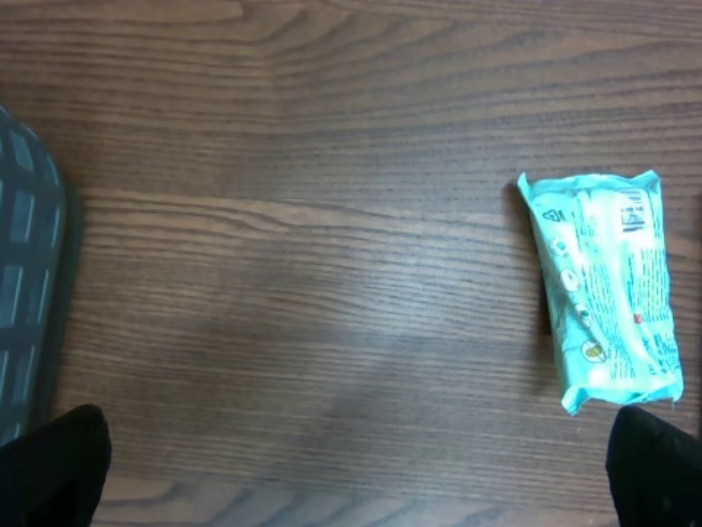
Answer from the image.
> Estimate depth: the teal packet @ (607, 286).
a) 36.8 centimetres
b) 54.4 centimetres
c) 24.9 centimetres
c)
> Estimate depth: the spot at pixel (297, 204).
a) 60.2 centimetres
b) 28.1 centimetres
b)
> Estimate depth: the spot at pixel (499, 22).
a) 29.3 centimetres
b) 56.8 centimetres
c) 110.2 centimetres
a)
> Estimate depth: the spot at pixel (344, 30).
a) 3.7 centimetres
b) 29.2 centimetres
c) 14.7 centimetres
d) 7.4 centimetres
b)
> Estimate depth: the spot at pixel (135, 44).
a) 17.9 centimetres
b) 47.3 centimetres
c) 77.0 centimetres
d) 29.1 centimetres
d)
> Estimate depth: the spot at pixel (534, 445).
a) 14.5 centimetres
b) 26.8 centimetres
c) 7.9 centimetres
b)
